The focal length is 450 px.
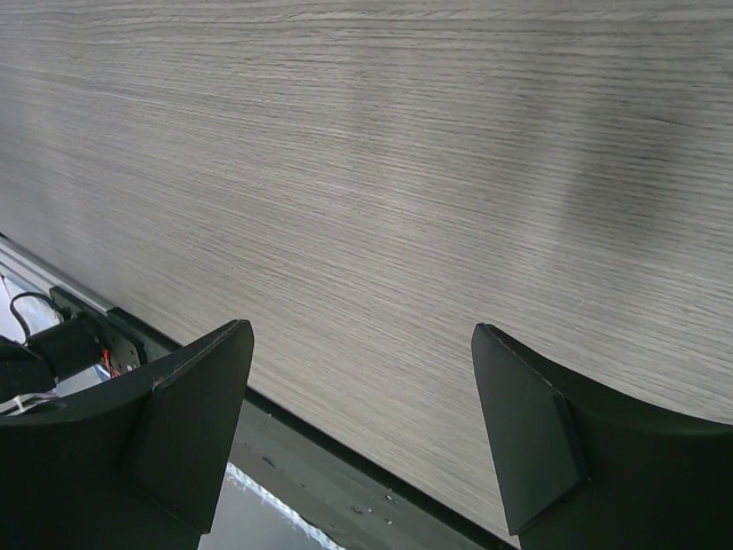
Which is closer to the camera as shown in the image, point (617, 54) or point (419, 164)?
point (617, 54)

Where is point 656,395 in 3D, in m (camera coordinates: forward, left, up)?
(0.191, -0.124, -0.052)

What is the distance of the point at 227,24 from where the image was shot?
0.250 metres

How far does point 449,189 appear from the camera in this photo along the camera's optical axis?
0.689ft

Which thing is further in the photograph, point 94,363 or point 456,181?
point 94,363

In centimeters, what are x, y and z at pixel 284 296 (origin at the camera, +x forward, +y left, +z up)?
(31.2, 5.8, -1.5)

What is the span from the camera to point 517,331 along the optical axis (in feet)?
0.715

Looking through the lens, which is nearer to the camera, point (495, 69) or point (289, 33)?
point (495, 69)

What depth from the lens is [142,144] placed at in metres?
0.343

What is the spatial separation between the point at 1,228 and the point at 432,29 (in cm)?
70.3

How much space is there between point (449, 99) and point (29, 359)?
49.5 cm

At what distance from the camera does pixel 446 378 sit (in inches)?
10.06

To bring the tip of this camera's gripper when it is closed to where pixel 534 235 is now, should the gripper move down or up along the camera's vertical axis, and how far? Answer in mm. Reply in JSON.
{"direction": "up", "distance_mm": 35}

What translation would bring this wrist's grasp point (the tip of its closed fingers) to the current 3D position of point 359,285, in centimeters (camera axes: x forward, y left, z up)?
(11.7, 0.3, 1.1)

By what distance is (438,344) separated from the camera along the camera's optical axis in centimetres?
24.9

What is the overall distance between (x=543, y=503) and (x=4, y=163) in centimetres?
66.6

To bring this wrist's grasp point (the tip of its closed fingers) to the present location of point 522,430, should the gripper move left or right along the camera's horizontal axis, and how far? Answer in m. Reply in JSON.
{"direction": "right", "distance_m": 0.037}

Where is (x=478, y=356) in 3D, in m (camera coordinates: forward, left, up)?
(0.142, -0.035, -0.026)

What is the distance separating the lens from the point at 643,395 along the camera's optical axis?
19.4 cm

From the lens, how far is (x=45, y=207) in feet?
1.654

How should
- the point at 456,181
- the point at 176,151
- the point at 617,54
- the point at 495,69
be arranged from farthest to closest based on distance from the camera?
the point at 176,151, the point at 456,181, the point at 495,69, the point at 617,54

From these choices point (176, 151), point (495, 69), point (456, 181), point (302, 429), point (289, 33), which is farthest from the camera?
point (302, 429)

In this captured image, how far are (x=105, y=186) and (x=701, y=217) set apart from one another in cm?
43.5

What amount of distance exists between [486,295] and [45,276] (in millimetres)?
612

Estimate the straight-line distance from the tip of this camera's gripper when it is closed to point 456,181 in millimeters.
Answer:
94

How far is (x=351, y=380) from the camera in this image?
1.001ft
